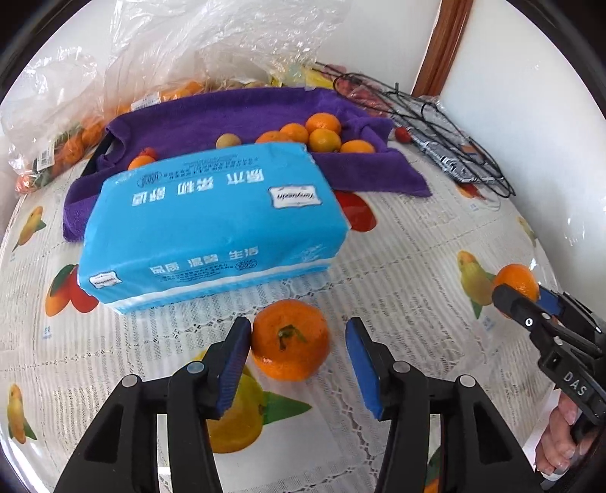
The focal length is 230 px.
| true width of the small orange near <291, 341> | 0.038m |
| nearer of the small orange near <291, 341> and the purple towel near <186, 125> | The small orange |
